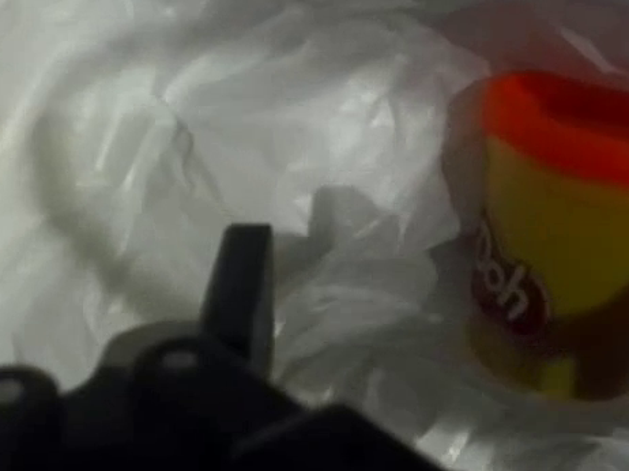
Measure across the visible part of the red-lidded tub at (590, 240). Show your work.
Real size ≈ 6.3 cm
Edges: (561, 398), (622, 90)
Size in the image = √((622 - 561)² + (398 - 90)²) = 314 px
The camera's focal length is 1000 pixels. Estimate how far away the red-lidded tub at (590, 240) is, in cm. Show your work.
Distance from the camera = focal length · real size / size in the image = 1000 · 6.3 / 314 = 20.1 cm
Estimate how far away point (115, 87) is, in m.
0.19
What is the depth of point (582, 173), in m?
0.18
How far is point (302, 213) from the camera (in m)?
0.20
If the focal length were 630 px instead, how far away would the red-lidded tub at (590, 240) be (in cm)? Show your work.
Distance from the camera = focal length · real size / size in the image = 630 · 6.3 / 314 = 12.6 cm
